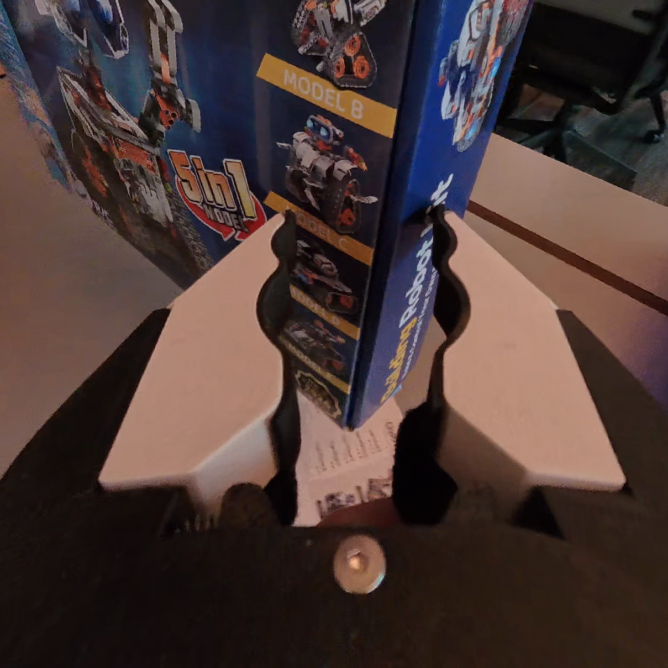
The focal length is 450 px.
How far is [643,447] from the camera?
2.63 inches

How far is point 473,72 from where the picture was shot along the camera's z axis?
0.355ft

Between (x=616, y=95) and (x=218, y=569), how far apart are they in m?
1.537

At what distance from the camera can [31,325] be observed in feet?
1.373

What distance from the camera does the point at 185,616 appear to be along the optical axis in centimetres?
5.2

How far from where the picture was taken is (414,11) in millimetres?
82

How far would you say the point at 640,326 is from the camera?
1.331 feet

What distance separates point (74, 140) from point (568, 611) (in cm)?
29.5

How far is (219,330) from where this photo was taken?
8.9cm

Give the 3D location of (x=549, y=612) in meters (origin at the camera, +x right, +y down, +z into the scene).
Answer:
(0.023, 0.028, 0.050)

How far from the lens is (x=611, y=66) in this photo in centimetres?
109.9

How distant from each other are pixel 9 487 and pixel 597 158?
6.788ft

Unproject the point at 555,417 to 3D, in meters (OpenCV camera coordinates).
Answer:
(0.035, 0.012, 0.071)

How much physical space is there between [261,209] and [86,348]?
0.309 m

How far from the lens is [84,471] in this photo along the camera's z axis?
69mm

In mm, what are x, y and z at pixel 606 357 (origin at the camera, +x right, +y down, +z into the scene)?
(50, 3, 80)

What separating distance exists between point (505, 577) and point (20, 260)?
53.5 centimetres
